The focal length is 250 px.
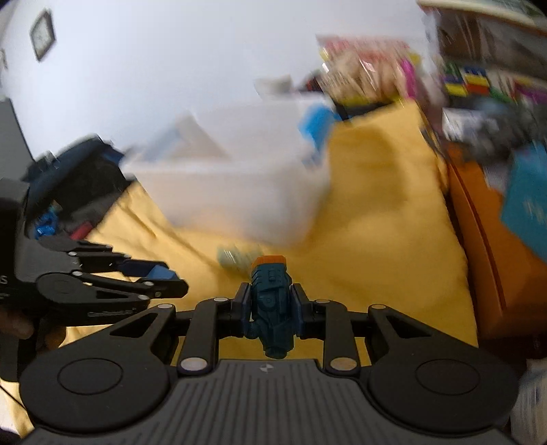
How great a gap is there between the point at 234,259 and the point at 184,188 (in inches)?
4.23

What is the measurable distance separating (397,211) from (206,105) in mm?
740

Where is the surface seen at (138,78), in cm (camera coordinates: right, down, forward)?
(-53.1, -59.7, 76.9)

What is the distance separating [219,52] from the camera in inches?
25.25

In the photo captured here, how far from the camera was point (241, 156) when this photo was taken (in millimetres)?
437

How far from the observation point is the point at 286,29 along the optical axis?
1.774ft

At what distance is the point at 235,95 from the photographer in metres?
0.733

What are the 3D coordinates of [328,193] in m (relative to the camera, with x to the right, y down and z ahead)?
(0.084, -0.057, 0.383)

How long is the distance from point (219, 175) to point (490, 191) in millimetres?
281

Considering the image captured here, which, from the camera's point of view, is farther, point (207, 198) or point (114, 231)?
point (114, 231)

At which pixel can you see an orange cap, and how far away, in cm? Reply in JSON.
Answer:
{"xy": [270, 260], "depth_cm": 14.0}

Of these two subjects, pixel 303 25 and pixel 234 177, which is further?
pixel 303 25

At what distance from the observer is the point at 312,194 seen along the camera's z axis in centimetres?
30.8

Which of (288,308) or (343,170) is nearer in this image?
(288,308)

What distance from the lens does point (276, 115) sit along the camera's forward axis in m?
0.353

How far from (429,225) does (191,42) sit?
0.838 metres

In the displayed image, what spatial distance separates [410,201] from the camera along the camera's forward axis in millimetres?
324

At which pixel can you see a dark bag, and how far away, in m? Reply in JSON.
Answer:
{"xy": [68, 178], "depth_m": 0.508}

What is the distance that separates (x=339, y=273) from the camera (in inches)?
10.60
